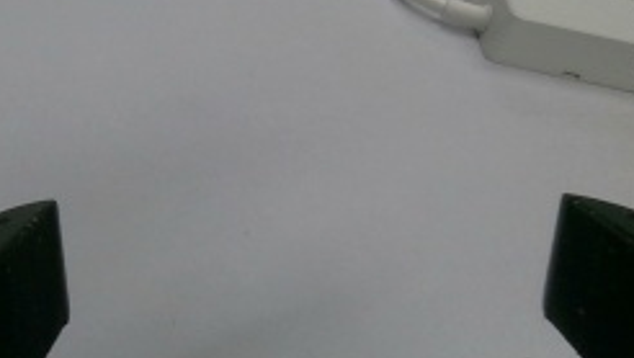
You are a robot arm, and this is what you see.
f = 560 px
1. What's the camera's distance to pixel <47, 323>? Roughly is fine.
Around 85 millimeters.
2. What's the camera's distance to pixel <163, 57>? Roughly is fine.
Around 209 millimeters.
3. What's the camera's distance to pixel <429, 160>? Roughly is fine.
Around 211 millimeters.
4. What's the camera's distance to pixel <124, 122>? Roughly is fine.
Around 183 millimeters.
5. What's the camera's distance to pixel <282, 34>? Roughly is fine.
Around 239 millimeters.
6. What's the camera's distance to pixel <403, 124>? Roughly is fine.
Around 220 millimeters.
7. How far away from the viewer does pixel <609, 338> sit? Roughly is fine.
I'd say 89 millimeters.
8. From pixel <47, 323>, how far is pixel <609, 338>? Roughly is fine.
Around 87 millimeters.
